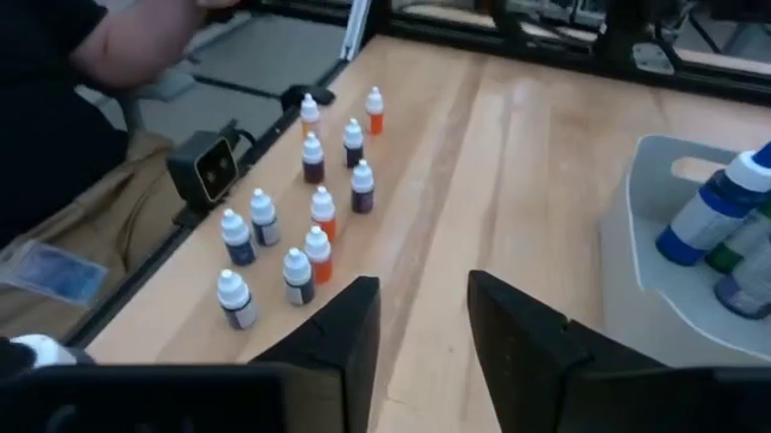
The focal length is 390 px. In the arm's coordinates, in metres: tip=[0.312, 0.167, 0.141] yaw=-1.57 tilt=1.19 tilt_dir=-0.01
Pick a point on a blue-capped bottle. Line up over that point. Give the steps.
Blue-capped bottle: at (735, 190)
Where the gripper would land: below the image
Offset right in the image ≈ 0.230 m
Offset up in the image ≈ 0.140 m
Image right, in the arm's axes = (cos(yaw), sin(yaw)) = (cos(-1.57), sin(-1.57)) = (0.001, -1.000)
Image up, in the arm's axes = (-sin(yaw), cos(yaw)) = (1.000, 0.001)
Move = offset right × image right + offset up × image up = 0.230 × (0.001, -1.000) + 0.140 × (1.000, 0.001) = (0.140, -0.230) m
Target = tip + move = (0.312, 0.167) + (0.140, -0.230) = (0.452, -0.063) m
Length of the move = √(0.140² + (-0.230)²) = 0.269 m
Already lined up (within 0.02 m)? 0.269 ≥ 0.02, so no
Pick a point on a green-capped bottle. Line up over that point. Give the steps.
Green-capped bottle: at (724, 257)
Where the gripper would land: below the image
Offset right in the image ≈ 0.260 m
Offset up in the image ≈ 0.135 m
Image right, in the arm's axes = (cos(yaw), sin(yaw)) = (cos(-1.57), sin(-1.57)) = (0.001, -1.000)
Image up, in the arm's axes = (-sin(yaw), cos(yaw)) = (1.000, 0.001)
Move = offset right × image right + offset up × image up = 0.260 × (0.001, -1.000) + 0.135 × (1.000, 0.001) = (0.135, -0.260) m
Target = tip + move = (0.312, 0.167) + (0.135, -0.260) = (0.447, -0.093) m
Length of the move = √(0.135² + (-0.260)²) = 0.293 m
Already lined up (within 0.02 m)? 0.293 ≥ 0.02, so no
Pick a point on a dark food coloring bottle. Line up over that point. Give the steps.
Dark food coloring bottle: at (363, 179)
Where the gripper would land: below the image
Offset right in the image ≈ -0.027 m
Offset up in the image ≈ 0.187 m
Image right, in the arm's axes = (cos(yaw), sin(yaw)) = (cos(-1.57), sin(-1.57)) = (0.001, -1.000)
Image up, in the arm's axes = (-sin(yaw), cos(yaw)) = (1.000, 0.001)
Move = offset right × image right + offset up × image up = -0.027 × (0.001, -1.000) + 0.187 × (1.000, 0.001) = (0.187, 0.027) m
Target = tip + move = (0.312, 0.167) + (0.187, 0.027) = (0.499, 0.194) m
Length of the move = √(0.187² + 0.027²) = 0.189 m
Already lined up (within 0.02 m)? 0.189 ≥ 0.02, so no
